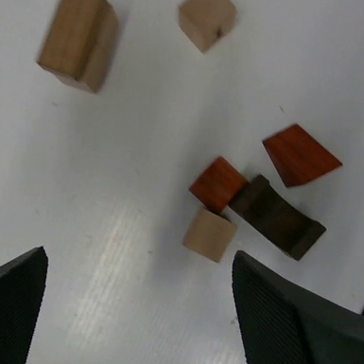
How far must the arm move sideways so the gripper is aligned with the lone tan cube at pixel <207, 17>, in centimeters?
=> Approximately 4.2 cm to the right.
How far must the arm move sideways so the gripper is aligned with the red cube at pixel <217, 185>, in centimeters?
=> Approximately 5.3 cm to the right.
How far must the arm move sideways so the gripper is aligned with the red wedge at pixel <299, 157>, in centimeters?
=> Approximately 10.6 cm to the right.
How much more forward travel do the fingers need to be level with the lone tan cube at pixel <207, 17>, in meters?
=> The lone tan cube at pixel <207, 17> is 0.188 m ahead.
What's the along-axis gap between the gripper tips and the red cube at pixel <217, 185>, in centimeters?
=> Looks like 10.7 cm.
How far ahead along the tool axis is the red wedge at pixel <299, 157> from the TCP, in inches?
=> About 4.4 in, forward only.
